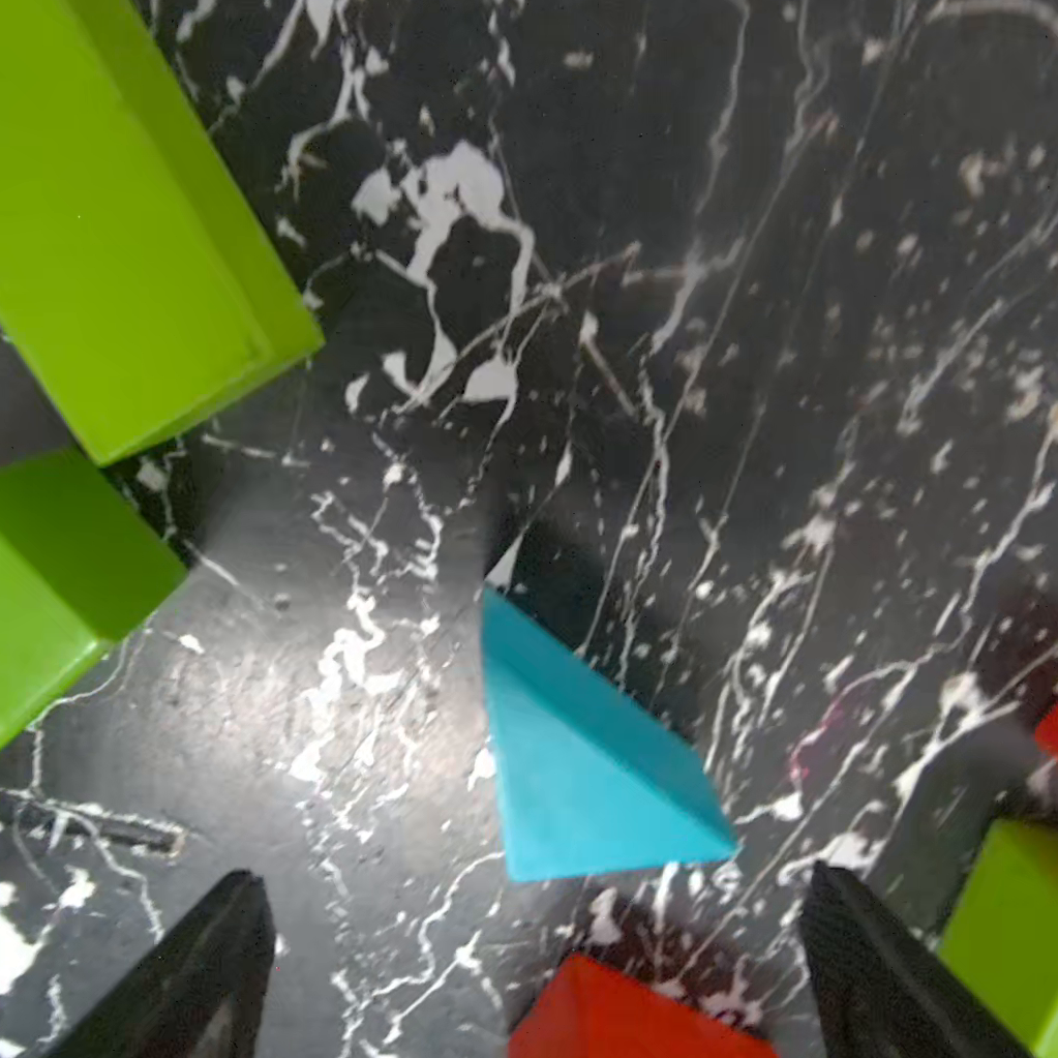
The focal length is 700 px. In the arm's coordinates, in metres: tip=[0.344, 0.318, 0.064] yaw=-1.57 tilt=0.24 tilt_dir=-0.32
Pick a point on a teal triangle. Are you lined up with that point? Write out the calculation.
Teal triangle: pixel (603, 788)
Where the gripper would land: (544, 812)
Gap right in the image ≈ 0.009 m
Gap up in the image ≈ 0.004 m
Image right, in the arm's axes = (cos(yaw), sin(yaw)) = (cos(-1.57), sin(-1.57)) = (0.001, -1.000)
Image up, in the arm's axes = (-sin(yaw), cos(yaw)) = (1.000, 0.001)
Move = gap right × image right + gap up × image up = 0.009 × (0.001, -1.000) + 0.004 × (1.000, 0.001) = (0.004, -0.009) m
Target = tip + move = (0.344, 0.318) + (0.004, -0.009) = (0.348, 0.309) m
Distance to move = √(0.004² + (-0.009)²) = 0.010 m
Lined up (within 0.02 m)? 0.010 < 0.02, so yes
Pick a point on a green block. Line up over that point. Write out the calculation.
Green block: pixel (30, 568)
Where the gripper would land: (544, 812)
Gap right in the image ≈ -0.074 m
Gap up in the image ≈ 0.040 m
Image right, in the arm's axes = (cos(yaw), sin(yaw)) = (cos(-1.57), sin(-1.57)) = (0.001, -1.000)
Image up, in the arm's axes = (-sin(yaw), cos(yaw)) = (1.000, 0.001)
Move = gap right × image right + gap up × image up = -0.074 × (0.001, -1.000) + 0.040 × (1.000, 0.001) = (0.040, 0.074) m
Target = tip + move = (0.344, 0.318) + (0.040, 0.074) = (0.384, 0.392) m
Distance to move = √(0.040² + 0.074²) = 0.084 m
Lined up before moving (within 0.02 m)? 0.084 ≥ 0.02, so no
